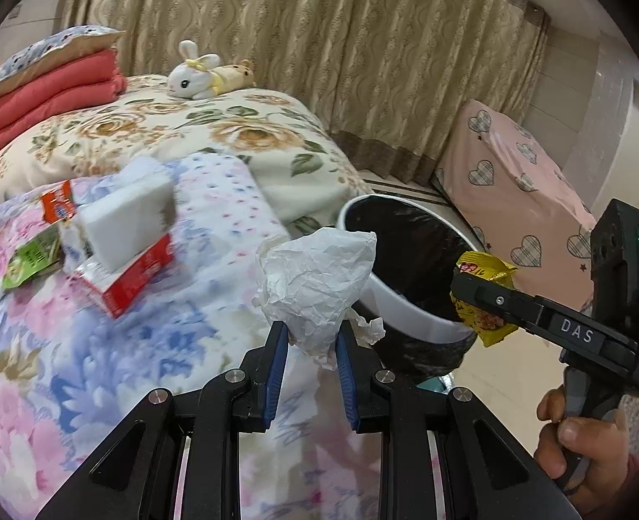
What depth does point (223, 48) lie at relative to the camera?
0.989 m

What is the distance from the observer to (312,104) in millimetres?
1323

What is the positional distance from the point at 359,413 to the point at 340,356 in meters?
0.037

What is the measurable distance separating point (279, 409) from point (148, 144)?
501mm

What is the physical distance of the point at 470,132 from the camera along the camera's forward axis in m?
1.416

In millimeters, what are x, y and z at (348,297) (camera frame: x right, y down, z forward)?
(12, 15, 105)

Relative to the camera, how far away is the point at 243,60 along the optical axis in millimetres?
743

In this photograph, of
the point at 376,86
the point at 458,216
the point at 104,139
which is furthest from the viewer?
the point at 458,216

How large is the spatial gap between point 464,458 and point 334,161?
19.53 inches

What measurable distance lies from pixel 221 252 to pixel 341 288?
0.163 metres

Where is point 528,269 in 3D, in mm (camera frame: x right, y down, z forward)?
(1189, 50, 1115)

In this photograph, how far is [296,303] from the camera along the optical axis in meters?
0.105

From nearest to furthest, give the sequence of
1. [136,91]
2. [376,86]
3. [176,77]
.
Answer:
[176,77] < [136,91] < [376,86]

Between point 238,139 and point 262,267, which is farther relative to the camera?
point 238,139

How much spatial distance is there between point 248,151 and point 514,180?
148.9 centimetres

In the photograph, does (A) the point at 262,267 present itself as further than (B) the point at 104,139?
No

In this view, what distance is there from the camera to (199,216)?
26.2cm

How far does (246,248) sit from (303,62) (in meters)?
1.431

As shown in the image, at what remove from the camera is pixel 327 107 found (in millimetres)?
1363

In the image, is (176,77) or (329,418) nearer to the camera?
(329,418)

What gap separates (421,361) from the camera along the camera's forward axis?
20.6 centimetres

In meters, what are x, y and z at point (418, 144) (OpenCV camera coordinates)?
(0.710, -0.822, 1.626)

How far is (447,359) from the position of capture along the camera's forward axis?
20.3 cm
